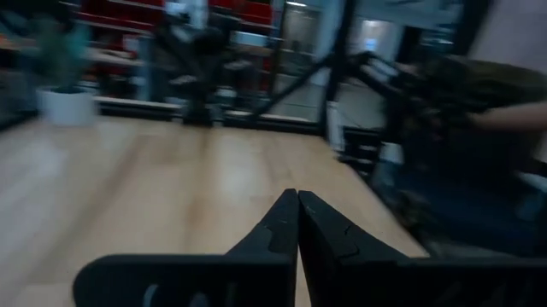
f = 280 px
* **the spot at pixel (x=57, y=100) depth estimate (cm):** 59
* **the spot at pixel (x=48, y=266) z distance from camera (cm):** 28
* **nearest to cam (the spot at pixel (x=141, y=221)|the spot at pixel (x=403, y=223)):** spot at pixel (x=141, y=221)
* **the spot at pixel (x=159, y=185)/the spot at pixel (x=132, y=13) closer to camera:** spot at pixel (x=159, y=185)
* **direct distance the spot at pixel (x=159, y=185)–the spot at pixel (x=20, y=37) (cm):** 45
